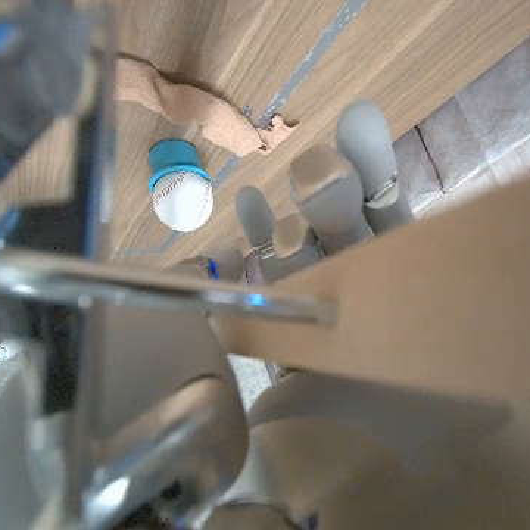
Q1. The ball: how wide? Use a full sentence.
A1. The breadth of the ball is about 0.070 m.

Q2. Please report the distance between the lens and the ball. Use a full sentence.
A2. The distance between the lens and the ball is 0.387 m.

